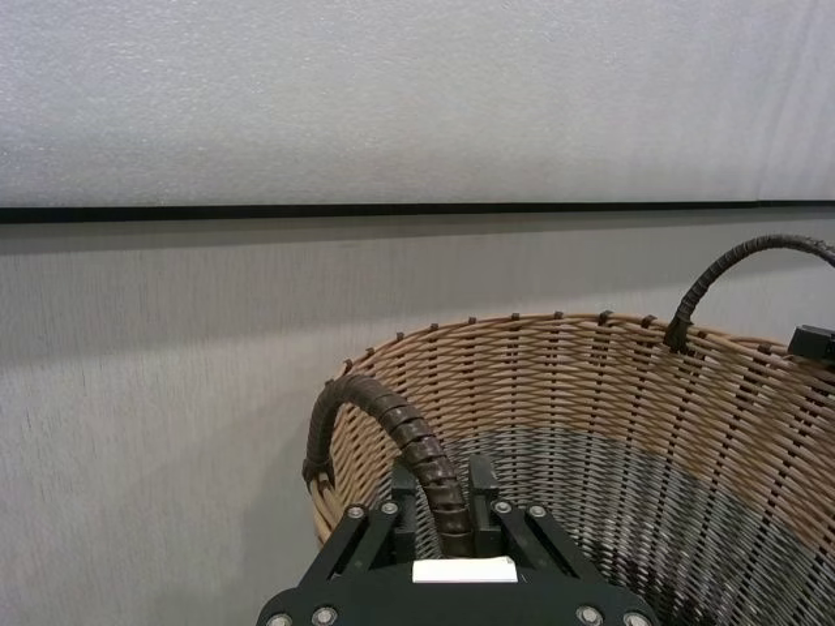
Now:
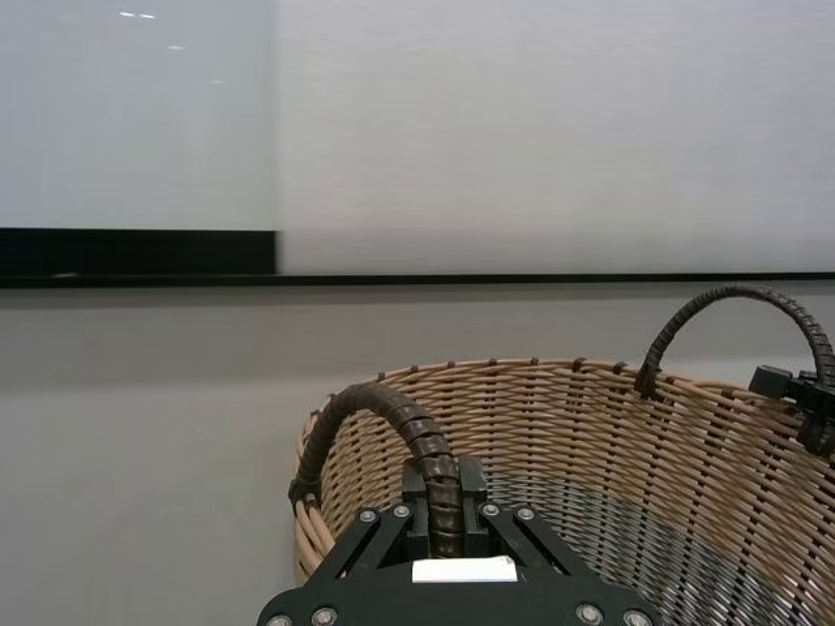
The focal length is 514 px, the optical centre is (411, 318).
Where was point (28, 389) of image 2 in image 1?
[48, 293]
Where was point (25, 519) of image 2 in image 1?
[50, 426]
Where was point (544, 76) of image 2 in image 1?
out of view
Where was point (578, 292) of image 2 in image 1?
[616, 229]
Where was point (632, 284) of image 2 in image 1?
[672, 225]
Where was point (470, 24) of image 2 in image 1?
out of view
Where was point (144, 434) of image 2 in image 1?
[166, 348]
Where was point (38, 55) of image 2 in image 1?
out of view
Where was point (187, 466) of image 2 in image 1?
[210, 383]
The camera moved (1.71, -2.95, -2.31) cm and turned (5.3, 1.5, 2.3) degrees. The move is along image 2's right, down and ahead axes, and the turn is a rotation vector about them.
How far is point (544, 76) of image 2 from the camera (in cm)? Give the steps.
Same point in image 1: out of view, so can't triangulate
Depth by eye ≈ 57.6 cm
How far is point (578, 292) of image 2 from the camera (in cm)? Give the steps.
Same point in image 1: (616, 229)
Lens distortion: small
Corrected for the turn = (616, 229) rotated by (-5.3, -1.5, -2.3) degrees = (595, 270)
Shift in y = 270 − 292 = -22 px
Pixels from centre = 270 − 318 = -48 px
Depth = (focal length × move down − pixels from centre × move ahead) / shift = (514 × (-2.95) − (-48) × (-2.31)) / (-22) = (-1516.3 − 110.88) / (-22) = -1627.18 / (-22) = 74.0 cm
